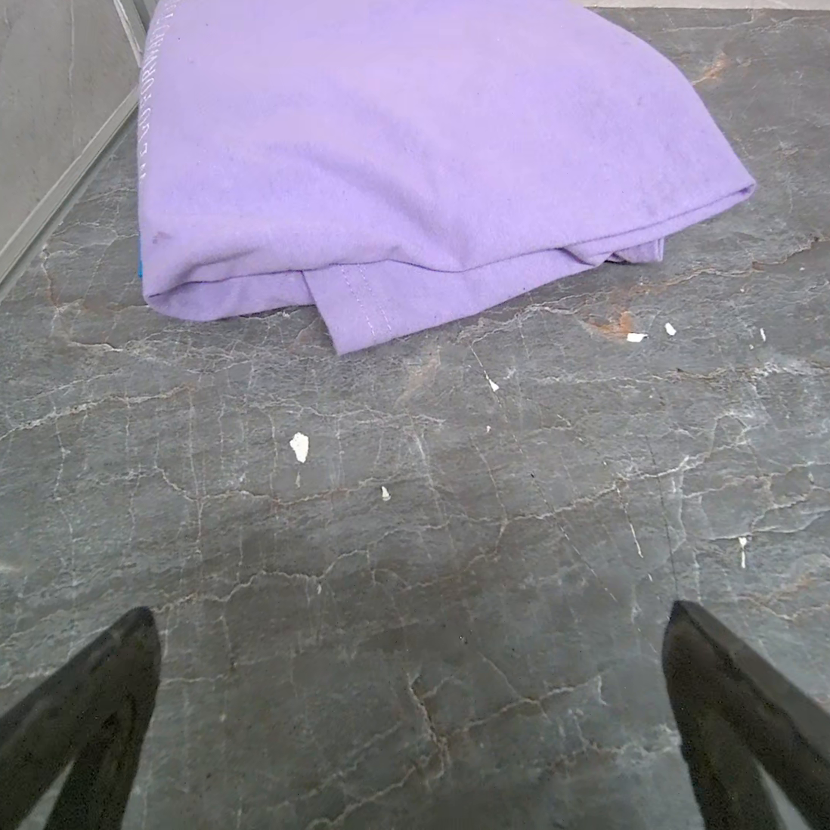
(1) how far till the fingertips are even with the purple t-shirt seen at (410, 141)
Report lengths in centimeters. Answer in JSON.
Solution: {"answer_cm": 15.0}
